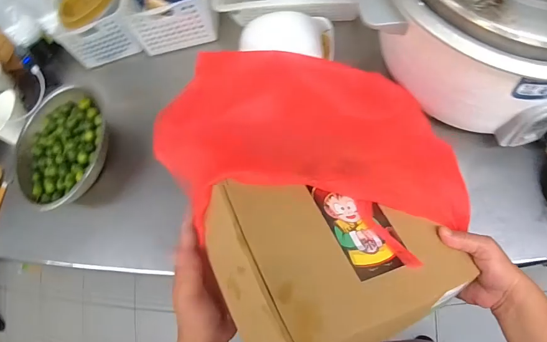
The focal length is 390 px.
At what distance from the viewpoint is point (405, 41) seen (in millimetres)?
496

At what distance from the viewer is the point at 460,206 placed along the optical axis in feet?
1.343

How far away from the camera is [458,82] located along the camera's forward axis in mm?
472

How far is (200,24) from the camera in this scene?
2.361 ft

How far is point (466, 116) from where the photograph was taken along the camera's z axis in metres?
0.537

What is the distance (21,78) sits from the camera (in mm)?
869

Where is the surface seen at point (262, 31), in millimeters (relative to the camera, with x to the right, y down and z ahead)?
(-28, -249, 663)

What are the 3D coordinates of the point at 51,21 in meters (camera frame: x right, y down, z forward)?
(-0.538, -0.333, 0.736)

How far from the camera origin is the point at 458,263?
14.99 inches

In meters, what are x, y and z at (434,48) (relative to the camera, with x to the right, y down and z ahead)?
(0.200, -0.160, 0.443)

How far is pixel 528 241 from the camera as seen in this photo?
1.699ft

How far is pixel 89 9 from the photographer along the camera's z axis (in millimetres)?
670
